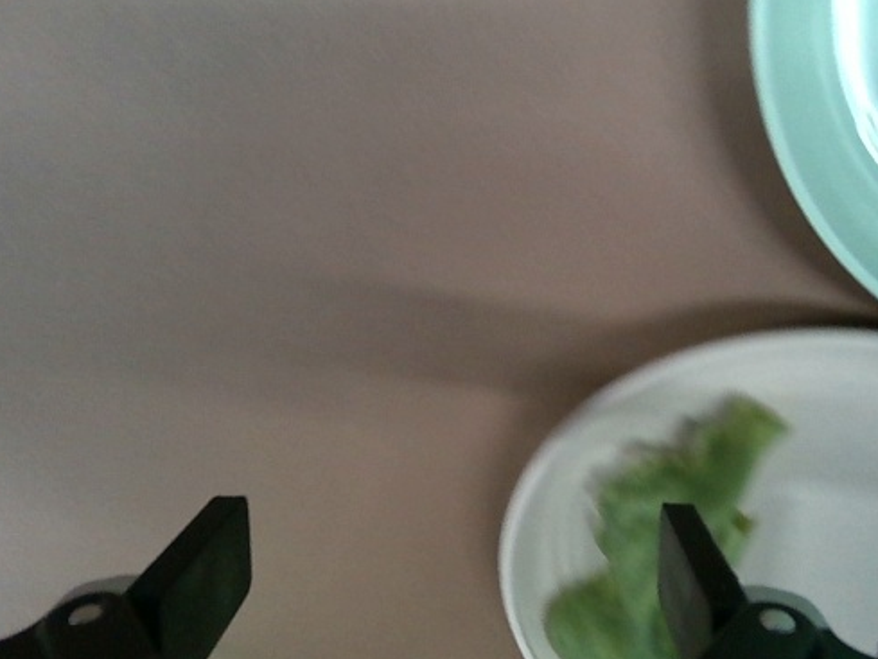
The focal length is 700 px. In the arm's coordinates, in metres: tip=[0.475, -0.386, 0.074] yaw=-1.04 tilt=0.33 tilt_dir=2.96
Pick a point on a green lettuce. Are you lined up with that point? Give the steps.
Green lettuce: pixel (636, 528)
Going straight down, the gripper lands at: (520, 378)
Error right in the image: about 0.042 m
Error up in the image: about -0.035 m
Image right, in the arm's axes = (cos(yaw), sin(yaw)) = (cos(-1.04), sin(-1.04)) = (0.506, -0.862)
Image up, in the arm's axes = (-sin(yaw), cos(yaw)) = (0.862, 0.506)
Move = error right * image right + error up * image up = 0.042 * (0.506, -0.862) + (-0.035) * (0.862, 0.506) = (-0.009, -0.054) m
Target = tip + move = (0.475, -0.386) + (-0.009, -0.054) = (0.466, -0.440) m
Length of the move = sqrt((-0.009)^2 + (-0.054)^2) = 0.055 m
Lined up (within 0.02 m)? 0.055 >= 0.02, so no
